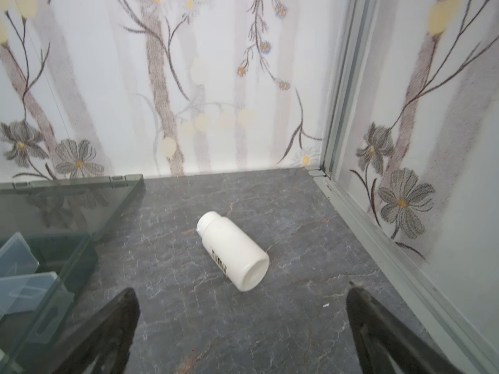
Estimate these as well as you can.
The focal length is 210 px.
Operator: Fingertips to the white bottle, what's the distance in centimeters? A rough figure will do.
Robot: 14 cm
